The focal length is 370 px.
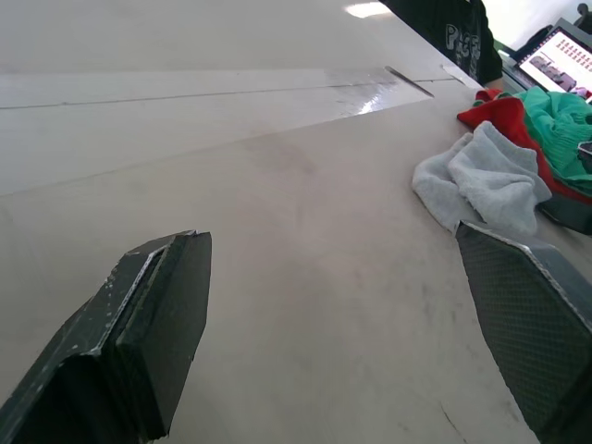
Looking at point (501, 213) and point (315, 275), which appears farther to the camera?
point (501, 213)

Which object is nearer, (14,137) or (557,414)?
(557,414)

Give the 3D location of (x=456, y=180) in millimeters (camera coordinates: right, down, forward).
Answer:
(108, -26, 246)

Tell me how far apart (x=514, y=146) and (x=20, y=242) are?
1.116ft

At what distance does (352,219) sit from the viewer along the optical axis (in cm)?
18.8

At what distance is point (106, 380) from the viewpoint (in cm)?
5.5

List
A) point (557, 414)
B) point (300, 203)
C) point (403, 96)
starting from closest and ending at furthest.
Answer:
point (557, 414)
point (300, 203)
point (403, 96)

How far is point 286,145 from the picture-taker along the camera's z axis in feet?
0.676

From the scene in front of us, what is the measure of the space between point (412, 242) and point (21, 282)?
0.171 metres

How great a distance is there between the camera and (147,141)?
158 mm

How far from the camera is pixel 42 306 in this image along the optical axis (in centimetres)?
9.6

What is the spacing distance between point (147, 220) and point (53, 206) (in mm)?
29

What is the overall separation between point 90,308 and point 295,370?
7.5 cm

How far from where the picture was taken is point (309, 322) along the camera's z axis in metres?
0.133

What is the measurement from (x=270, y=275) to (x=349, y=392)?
0.049 meters

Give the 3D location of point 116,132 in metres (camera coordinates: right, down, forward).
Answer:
(-0.077, -0.037, 0.153)

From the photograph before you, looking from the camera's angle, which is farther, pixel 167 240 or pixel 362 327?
pixel 362 327

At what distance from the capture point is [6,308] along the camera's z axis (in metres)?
0.092

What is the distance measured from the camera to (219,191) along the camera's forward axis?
0.156 meters

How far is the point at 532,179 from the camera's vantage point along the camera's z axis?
0.270 metres

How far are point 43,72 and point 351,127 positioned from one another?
185mm

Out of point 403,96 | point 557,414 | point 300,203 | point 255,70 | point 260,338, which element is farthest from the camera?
point 403,96

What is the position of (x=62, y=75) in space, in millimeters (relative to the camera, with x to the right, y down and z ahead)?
(-106, -65, 162)
